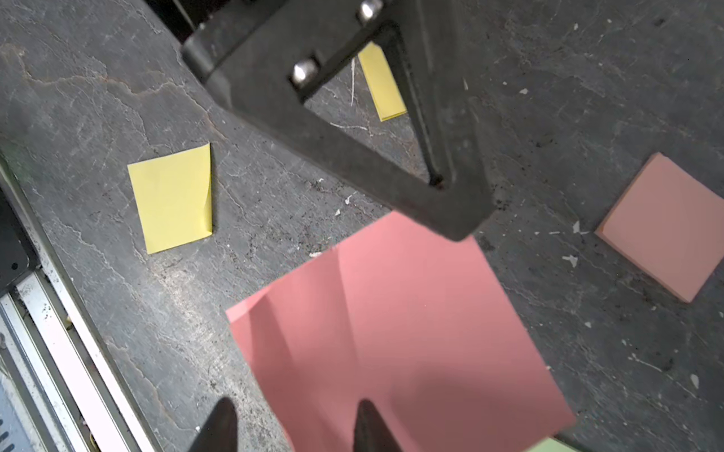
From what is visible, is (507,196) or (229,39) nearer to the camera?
(229,39)

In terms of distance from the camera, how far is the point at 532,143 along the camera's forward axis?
1.115 feet

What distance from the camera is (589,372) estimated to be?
1.079ft

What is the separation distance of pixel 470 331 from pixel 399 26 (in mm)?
82

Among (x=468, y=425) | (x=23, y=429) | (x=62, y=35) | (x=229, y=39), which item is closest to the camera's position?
(x=229, y=39)

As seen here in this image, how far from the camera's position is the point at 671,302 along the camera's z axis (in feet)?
1.107

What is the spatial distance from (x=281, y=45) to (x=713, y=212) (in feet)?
1.252

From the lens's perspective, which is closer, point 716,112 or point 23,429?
point 23,429

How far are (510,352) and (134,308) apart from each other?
0.304m

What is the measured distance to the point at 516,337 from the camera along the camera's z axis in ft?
0.396

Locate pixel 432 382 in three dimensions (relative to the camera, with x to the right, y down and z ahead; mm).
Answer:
(19, 42, 117)

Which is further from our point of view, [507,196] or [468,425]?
[507,196]

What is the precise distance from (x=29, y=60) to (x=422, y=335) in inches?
17.02

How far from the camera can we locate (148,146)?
1.037ft

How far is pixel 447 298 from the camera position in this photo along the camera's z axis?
0.119 m

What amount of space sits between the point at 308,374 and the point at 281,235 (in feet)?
0.704

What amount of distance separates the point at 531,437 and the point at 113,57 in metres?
0.402

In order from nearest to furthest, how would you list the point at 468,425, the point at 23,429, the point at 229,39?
1. the point at 229,39
2. the point at 468,425
3. the point at 23,429

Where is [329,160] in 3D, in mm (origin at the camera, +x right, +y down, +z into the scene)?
(-9, -16, 99)

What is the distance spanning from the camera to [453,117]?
106 mm

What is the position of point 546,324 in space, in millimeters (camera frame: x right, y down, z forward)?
(139, 70, 329)

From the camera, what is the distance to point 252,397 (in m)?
0.309

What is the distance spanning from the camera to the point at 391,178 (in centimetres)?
10.6
